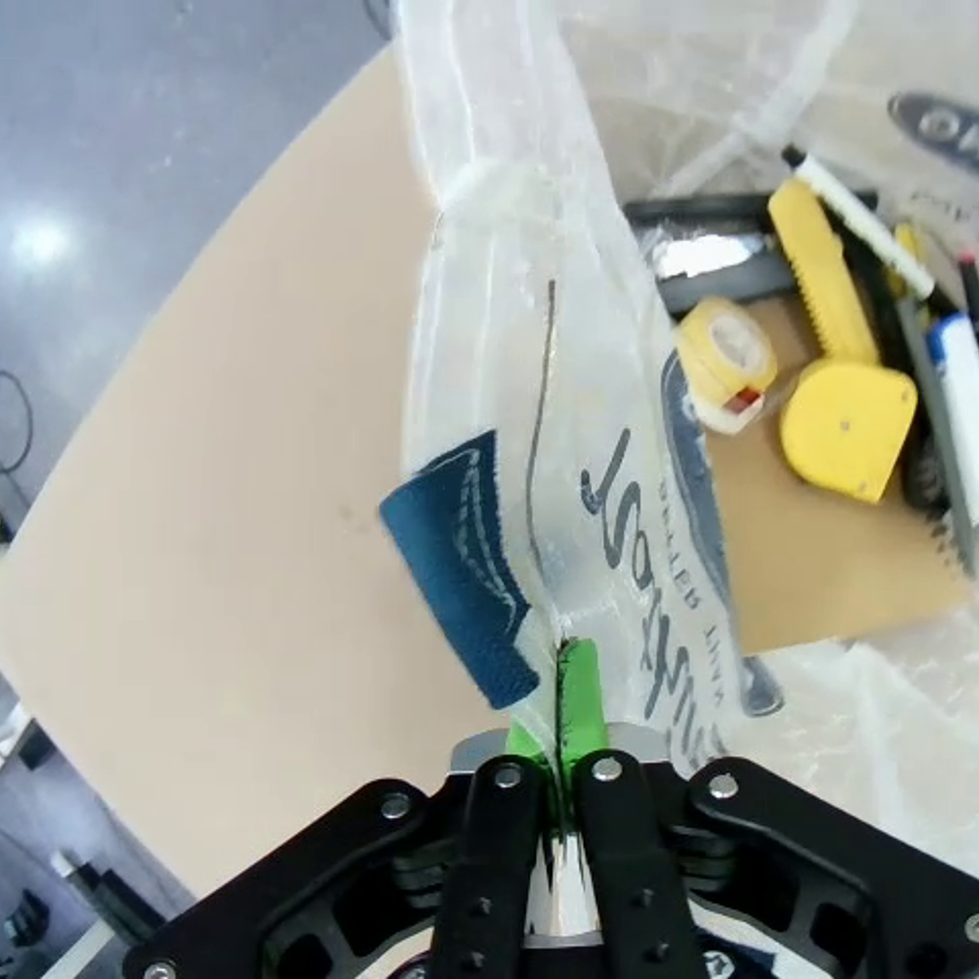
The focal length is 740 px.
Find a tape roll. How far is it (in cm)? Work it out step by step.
Pixel: (723, 364)
Edge pixels: (708, 298), (748, 424)
Apparent size = √((748 − 708)² + (424 − 298)²) = 132 px
Physical size ≈ 5.8 cm
Distance = focal length × physical size ÷ apparent size = 740 × 5.8 ÷ 132 = 32.5 cm
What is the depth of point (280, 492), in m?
0.396
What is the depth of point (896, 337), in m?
0.314
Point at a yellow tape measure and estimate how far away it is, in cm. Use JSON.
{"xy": [847, 417], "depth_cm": 30.5}
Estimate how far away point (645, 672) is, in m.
0.182
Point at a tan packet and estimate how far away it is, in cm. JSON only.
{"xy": [843, 561], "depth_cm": 32.2}
